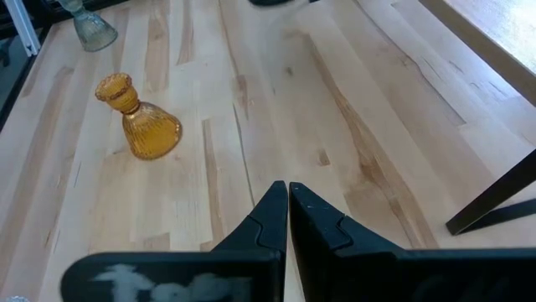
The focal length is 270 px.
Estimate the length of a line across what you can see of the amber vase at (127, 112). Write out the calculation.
Real size ≈ 10.0 cm
Edge pixels: (98, 86), (170, 149)
Apparent size = √((170 − 98)² + (149 − 86)²) = 96 px
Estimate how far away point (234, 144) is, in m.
0.317
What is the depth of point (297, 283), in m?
0.226
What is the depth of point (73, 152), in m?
0.362
